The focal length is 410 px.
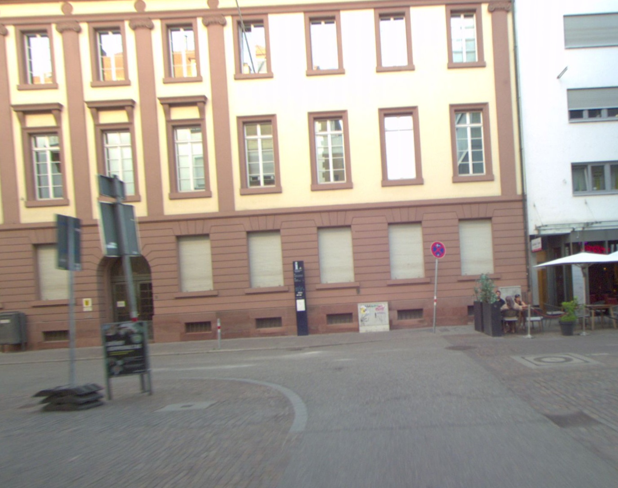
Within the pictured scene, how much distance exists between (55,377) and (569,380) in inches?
472

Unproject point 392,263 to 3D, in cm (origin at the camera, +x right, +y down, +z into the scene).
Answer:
(328, 74, 1552)

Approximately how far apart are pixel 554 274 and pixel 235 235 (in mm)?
12874

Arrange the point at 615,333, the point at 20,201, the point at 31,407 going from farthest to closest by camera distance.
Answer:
the point at 20,201 > the point at 615,333 > the point at 31,407

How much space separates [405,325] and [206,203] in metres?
8.85

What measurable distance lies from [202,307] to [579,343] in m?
13.1

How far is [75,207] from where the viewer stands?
58.1 ft

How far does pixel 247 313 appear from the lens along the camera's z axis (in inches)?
634

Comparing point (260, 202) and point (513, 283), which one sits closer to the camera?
point (513, 283)

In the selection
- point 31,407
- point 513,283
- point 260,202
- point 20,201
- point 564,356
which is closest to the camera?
point 31,407

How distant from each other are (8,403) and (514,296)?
14.2m

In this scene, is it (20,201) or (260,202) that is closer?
(260,202)

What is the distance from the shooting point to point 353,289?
15.5m

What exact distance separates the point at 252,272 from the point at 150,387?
319 inches

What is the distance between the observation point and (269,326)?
1609 centimetres

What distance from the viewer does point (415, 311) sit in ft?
48.9

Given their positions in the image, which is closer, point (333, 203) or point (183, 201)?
point (333, 203)

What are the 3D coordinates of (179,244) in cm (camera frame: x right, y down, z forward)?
(-479, 14, 1711)

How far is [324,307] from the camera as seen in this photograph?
15582 millimetres

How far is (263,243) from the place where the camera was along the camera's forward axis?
16528mm

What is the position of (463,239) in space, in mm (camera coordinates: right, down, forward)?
(6005, -220, 15119)

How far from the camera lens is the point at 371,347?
1213 cm

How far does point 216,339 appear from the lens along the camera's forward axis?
1619 cm
